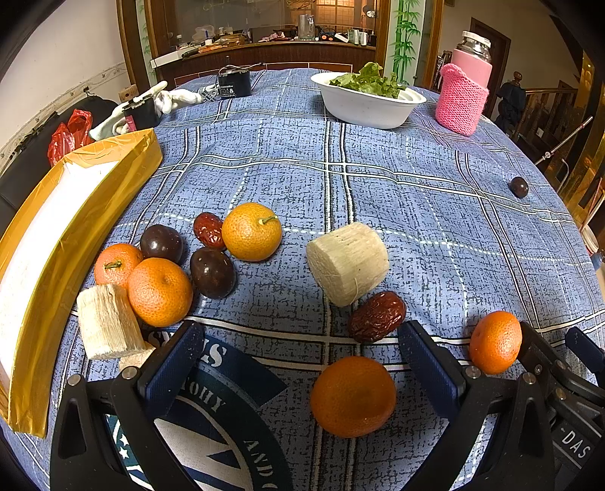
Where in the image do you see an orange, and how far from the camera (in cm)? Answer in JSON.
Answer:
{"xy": [352, 397], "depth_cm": 7.2}

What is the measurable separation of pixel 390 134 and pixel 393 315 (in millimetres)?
200

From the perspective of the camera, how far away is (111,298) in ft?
0.247

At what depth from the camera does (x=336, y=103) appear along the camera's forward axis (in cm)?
23.3

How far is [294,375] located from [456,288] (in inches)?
4.27

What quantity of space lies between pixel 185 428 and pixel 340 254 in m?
0.115

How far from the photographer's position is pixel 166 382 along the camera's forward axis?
2.66 inches

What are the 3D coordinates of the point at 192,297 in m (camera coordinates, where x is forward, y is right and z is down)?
(0.111, -0.057, 0.023)

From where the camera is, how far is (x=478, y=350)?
85 mm

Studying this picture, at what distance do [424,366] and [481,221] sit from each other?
159 mm

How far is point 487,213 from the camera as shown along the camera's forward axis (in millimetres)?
169

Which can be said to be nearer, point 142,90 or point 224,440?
point 224,440

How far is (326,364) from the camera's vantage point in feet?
0.336

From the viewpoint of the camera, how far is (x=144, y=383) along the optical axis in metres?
0.057

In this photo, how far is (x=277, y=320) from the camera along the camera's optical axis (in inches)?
4.52

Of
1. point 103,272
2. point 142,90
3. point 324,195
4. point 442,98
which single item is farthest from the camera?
point 142,90

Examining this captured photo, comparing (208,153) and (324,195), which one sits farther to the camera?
(208,153)

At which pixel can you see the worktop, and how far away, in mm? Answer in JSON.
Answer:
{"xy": [378, 181], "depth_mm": 184}

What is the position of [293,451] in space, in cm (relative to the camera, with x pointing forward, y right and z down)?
(7.7, -0.4, 8.9)
